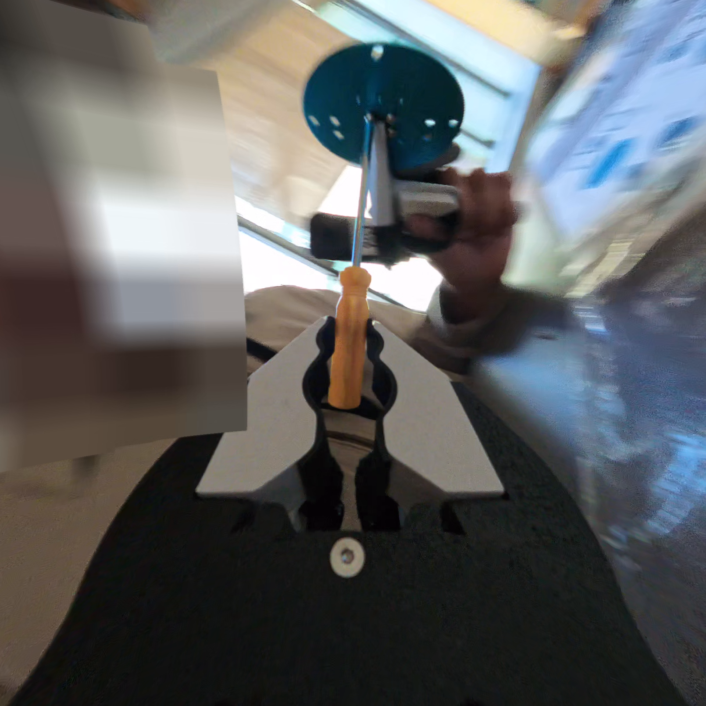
Depth of point (519, 67) from the viewer, in m? Reply in plain English.
Answer:
The distance from the camera to point (519, 67) comes out to 3.44 m.
From where this photo was taken, how far away is point (204, 20), in m? Reply in plain English.
Answer:
The distance from the camera to point (204, 20) comes out to 2.34 m.
How far into the scene is point (185, 604), counting from the camera, in m? Reply in plain English.
Answer:
The distance from the camera to point (185, 604) is 0.04 m.
How far off is point (453, 368) from whoever took this picture, in m? Reply in plain English.
Answer:
Point (453, 368) sits 0.37 m from the camera.
how far away is point (570, 560) from the camera in this shot
I need it in m. Reply in plain English.
Answer:
Relative to the camera, point (570, 560) sits at a depth of 0.05 m.
Estimate the distance from the camera to point (516, 99). I need it in m. Reply in plain English.
Answer:
The distance from the camera to point (516, 99) is 3.48 m.
What's the distance to point (336, 36) from the camera position, in m? Reply in plain English.
Answer:
From the look of it, point (336, 36) is 2.80 m from the camera.
